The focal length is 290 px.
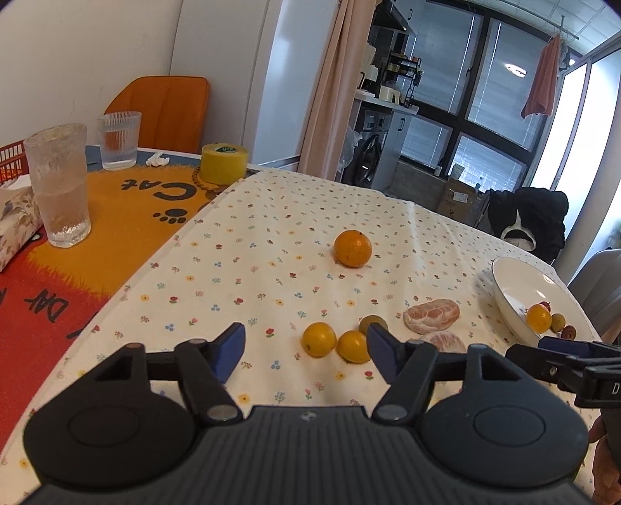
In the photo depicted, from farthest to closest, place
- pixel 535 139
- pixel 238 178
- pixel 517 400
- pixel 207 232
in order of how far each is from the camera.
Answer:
pixel 535 139 → pixel 238 178 → pixel 207 232 → pixel 517 400

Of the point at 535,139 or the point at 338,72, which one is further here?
the point at 535,139

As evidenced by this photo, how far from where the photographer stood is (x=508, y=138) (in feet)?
6.708

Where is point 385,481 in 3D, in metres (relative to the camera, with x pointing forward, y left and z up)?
(0.039, -0.014, -0.039)

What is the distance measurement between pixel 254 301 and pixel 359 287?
11.2 cm

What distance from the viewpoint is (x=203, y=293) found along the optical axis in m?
0.236

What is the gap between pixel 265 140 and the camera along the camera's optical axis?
3.091 feet

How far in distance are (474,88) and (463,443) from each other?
2.987 m

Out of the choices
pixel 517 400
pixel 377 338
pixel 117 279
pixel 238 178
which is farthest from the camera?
pixel 238 178

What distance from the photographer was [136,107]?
84.9 centimetres

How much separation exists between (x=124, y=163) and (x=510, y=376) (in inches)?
22.48

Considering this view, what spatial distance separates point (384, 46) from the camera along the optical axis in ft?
7.131

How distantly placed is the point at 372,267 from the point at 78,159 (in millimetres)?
352

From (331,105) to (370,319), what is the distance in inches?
44.05

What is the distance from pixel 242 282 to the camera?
0.258 m

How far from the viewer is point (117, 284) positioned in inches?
8.75

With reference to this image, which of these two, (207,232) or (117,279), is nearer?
(117,279)

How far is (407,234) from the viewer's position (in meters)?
0.399

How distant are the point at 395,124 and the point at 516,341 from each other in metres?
2.176

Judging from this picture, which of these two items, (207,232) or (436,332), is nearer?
(436,332)

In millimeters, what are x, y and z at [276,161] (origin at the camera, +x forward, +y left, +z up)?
(1067, 122, 378)

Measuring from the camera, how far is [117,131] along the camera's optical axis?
0.382 m

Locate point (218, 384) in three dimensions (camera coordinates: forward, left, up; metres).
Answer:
(0.071, 0.024, -0.034)
